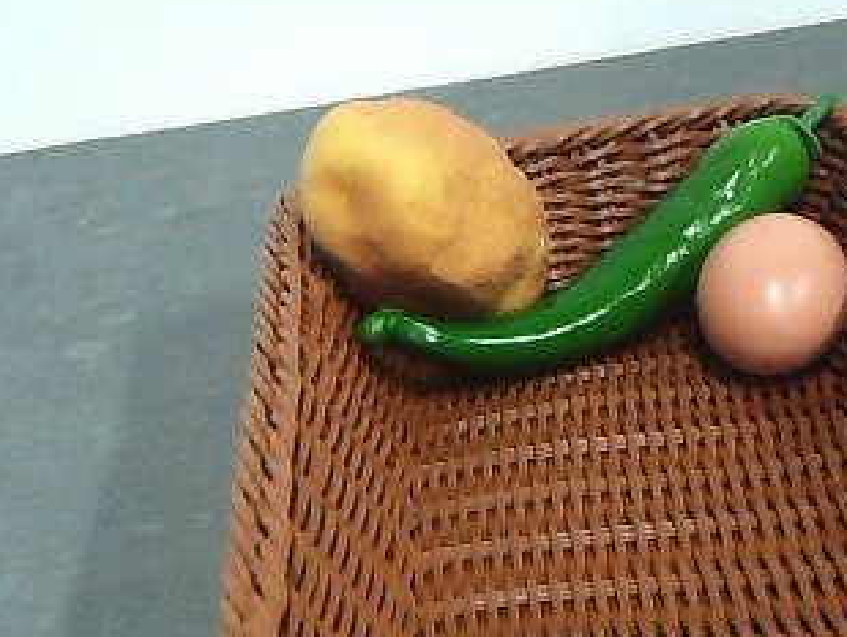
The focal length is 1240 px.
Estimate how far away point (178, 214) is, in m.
0.591
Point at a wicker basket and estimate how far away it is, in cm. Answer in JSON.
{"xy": [662, 608], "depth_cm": 30.0}
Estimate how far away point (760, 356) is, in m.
0.356
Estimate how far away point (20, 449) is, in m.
0.425
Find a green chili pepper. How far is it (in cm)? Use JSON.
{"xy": [750, 173], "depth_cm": 38.9}
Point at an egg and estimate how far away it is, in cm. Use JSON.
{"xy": [771, 288], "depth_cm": 35.2}
